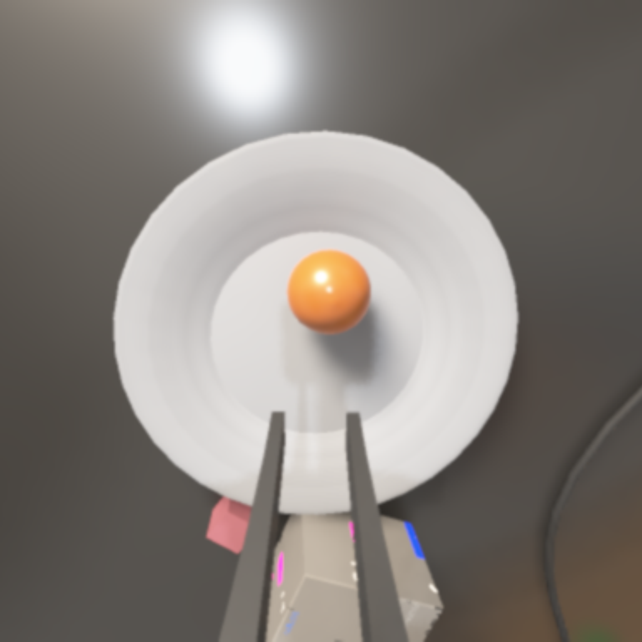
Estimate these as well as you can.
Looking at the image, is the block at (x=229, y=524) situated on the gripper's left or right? With the gripper as reference, the block at (x=229, y=524) sits to the left.
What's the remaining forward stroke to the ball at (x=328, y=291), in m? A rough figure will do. The along-axis distance from the fingertips to the ball at (x=328, y=291) works out to 0.07 meters.
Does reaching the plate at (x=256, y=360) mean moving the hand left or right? The lateral correction needed for the plate at (x=256, y=360) is to the left.
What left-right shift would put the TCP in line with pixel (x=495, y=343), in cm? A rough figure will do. The side offset from the fingertips to pixel (x=495, y=343) works out to 9 centimeters right.
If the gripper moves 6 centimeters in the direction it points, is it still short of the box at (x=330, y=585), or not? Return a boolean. false
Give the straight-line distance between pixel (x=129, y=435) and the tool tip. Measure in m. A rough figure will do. Measured from the fingertips, pixel (x=129, y=435) is 0.16 meters away.
